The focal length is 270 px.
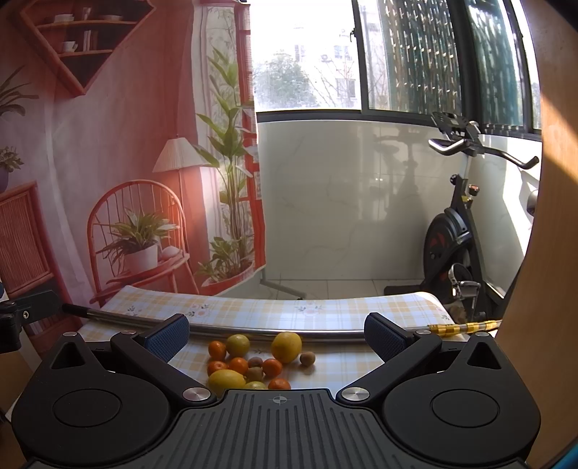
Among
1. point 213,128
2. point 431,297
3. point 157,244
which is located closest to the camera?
point 431,297

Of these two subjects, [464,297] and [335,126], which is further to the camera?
[335,126]

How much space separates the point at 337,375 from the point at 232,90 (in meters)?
1.195

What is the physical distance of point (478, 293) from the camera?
77.8 centimetres

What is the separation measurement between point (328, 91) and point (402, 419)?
169.0cm

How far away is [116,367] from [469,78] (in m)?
2.032

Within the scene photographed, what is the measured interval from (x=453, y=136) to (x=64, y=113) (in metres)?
1.475

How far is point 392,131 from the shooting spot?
131.4cm

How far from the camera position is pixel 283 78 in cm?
137.5

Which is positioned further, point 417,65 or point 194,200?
point 417,65

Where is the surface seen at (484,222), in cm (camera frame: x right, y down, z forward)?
(105.9, -15.3, 107.2)

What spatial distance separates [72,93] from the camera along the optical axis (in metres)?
0.541

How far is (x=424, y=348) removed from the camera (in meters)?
0.075

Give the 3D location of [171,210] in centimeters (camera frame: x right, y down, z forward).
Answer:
(-40.3, -16.0, 97.5)

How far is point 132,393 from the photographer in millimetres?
53

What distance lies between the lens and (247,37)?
1038 millimetres

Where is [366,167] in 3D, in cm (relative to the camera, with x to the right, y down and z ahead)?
(50.9, -47.9, 141.7)

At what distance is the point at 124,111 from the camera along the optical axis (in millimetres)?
714

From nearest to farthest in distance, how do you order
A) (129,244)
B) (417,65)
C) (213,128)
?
(129,244) → (213,128) → (417,65)

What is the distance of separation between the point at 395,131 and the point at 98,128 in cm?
143.2

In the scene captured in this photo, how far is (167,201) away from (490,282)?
1303 millimetres

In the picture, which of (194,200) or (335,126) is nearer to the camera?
(194,200)

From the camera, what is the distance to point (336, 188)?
148.1cm
